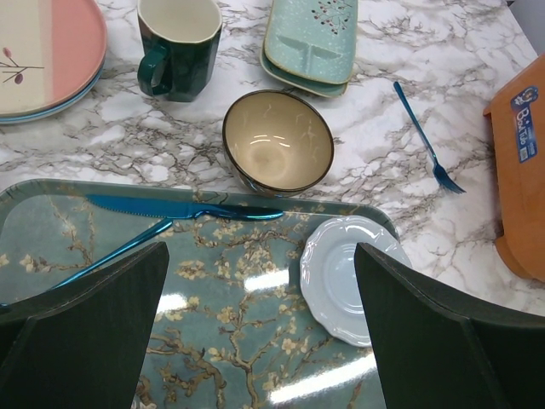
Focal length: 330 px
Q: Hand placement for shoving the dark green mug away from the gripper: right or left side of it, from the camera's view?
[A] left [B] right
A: [B]
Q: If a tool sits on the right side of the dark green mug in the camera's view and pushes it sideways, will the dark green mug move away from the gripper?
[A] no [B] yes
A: [B]
